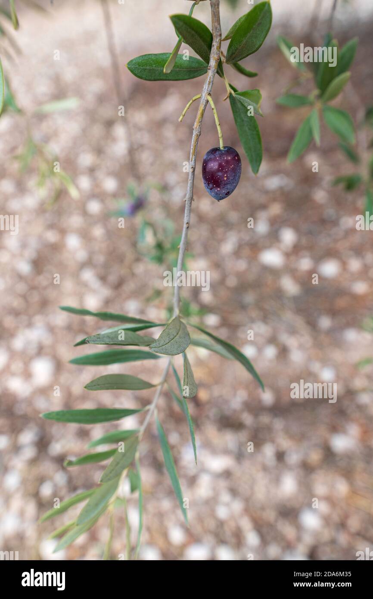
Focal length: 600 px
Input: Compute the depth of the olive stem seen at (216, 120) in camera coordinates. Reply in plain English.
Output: About 20.4cm.
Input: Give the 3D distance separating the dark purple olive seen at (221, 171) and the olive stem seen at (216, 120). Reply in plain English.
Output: They're about 2.1cm apart.
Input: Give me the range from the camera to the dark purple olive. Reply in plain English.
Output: Estimated at 21.9cm.
